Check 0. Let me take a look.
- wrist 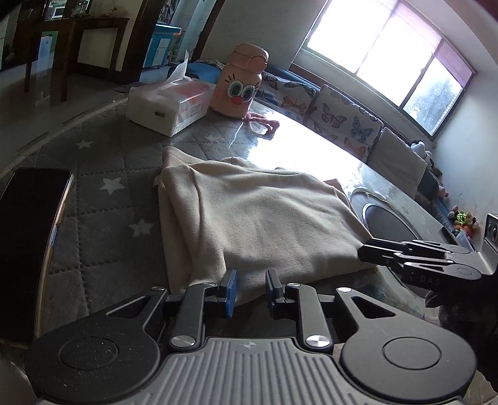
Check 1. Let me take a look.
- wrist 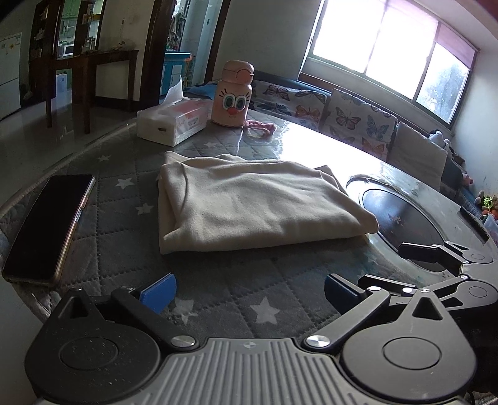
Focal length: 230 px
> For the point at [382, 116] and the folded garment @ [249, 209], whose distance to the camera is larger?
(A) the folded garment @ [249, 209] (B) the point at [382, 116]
(B) the point at [382, 116]
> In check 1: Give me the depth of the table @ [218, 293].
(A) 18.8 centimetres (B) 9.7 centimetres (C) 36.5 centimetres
(A) 18.8 centimetres
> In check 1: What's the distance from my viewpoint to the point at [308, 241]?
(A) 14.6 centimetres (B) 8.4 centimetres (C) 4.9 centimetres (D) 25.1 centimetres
(D) 25.1 centimetres
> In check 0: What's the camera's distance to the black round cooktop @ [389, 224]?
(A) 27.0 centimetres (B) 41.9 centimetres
(B) 41.9 centimetres
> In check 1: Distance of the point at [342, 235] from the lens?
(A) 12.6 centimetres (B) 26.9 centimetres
(B) 26.9 centimetres
